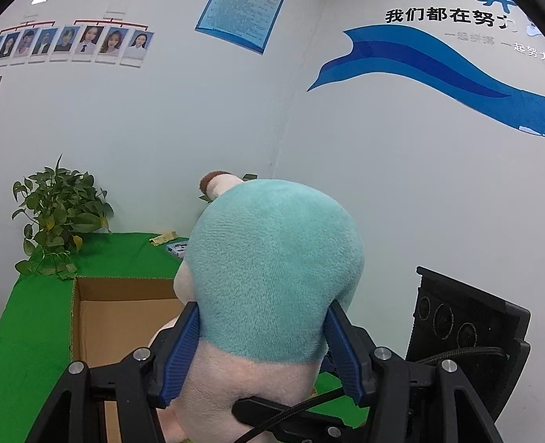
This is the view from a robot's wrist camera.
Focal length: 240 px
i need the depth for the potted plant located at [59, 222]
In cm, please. approx. 70.0 cm
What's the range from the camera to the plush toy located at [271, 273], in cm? approx. 10.1 cm
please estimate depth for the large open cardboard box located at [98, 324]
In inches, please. approx. 16.2 in
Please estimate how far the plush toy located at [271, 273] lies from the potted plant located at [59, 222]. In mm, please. approx. 1051 mm
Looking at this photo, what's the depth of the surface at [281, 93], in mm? approx. 1295 mm
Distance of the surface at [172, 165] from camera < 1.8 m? yes
